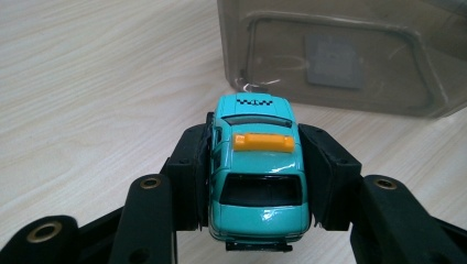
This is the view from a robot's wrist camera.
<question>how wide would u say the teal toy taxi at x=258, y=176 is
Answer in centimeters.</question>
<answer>Something like 3.2 cm.</answer>
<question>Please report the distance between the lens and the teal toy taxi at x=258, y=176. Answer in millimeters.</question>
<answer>Roughly 80 mm from the viewpoint.</answer>
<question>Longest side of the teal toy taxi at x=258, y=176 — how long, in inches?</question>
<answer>Looks like 2.4 in.</answer>
